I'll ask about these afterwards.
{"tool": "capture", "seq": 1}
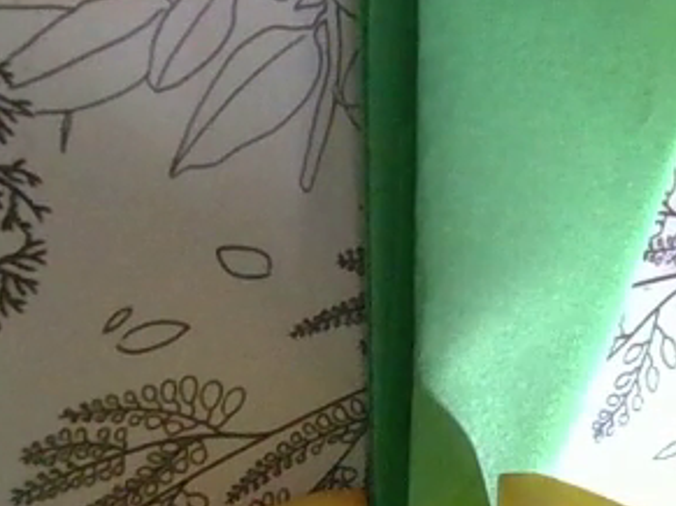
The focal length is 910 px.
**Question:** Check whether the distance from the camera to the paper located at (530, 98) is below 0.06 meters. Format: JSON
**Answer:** {"value": false}

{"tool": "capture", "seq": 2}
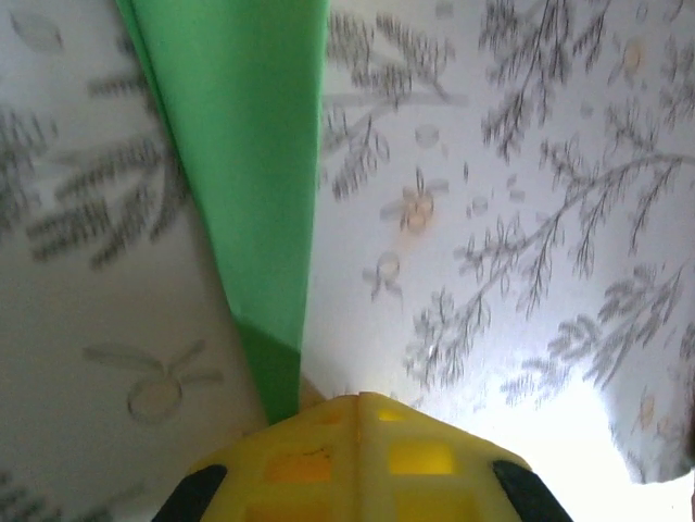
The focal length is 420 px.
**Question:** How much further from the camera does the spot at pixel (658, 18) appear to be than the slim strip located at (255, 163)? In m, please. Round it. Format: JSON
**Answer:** {"value_m": 0.06}

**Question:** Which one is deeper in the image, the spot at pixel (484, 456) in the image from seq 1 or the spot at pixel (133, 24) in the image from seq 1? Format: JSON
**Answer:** {"value": "spot at pixel (484, 456) in the image from seq 1"}

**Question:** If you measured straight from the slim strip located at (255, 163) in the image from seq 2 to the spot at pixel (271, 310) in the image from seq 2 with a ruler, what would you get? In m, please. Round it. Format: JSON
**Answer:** {"value_m": 0.03}

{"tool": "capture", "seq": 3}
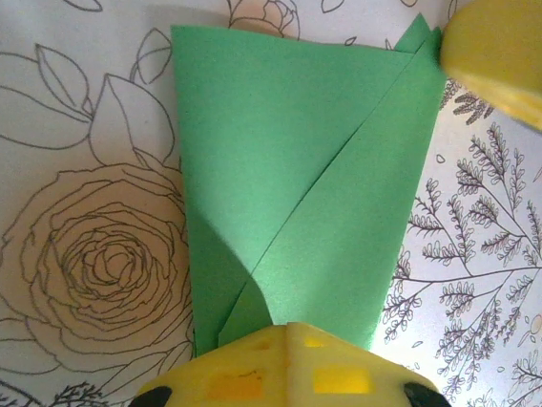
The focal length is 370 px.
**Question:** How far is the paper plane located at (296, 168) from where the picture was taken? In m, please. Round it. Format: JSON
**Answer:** {"value_m": 0.09}

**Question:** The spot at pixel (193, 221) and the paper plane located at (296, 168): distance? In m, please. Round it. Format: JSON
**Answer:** {"value_m": 0.03}

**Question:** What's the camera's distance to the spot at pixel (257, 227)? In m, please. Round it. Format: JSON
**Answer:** {"value_m": 0.08}

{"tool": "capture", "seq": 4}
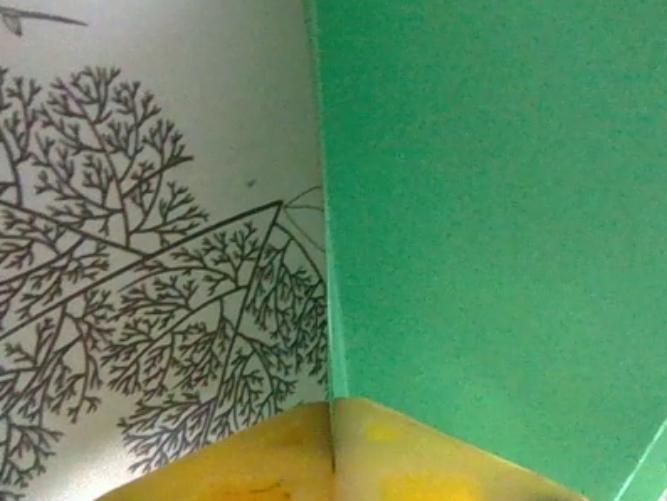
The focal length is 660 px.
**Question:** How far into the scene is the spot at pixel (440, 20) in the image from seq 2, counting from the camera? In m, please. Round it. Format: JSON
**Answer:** {"value_m": 0.09}

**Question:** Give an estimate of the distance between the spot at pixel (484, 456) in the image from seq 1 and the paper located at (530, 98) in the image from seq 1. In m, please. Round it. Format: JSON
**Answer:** {"value_m": 0.04}

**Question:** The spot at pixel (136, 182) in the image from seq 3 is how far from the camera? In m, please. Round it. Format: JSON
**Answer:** {"value_m": 0.07}

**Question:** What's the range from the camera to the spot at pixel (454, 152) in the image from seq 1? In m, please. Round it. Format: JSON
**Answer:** {"value_m": 0.09}

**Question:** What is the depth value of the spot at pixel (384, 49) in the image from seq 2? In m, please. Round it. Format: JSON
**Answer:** {"value_m": 0.09}

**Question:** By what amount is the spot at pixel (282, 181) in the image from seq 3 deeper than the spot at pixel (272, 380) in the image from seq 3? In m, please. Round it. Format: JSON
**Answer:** {"value_m": 0.02}

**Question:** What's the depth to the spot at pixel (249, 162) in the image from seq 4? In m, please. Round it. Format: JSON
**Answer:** {"value_m": 0.10}

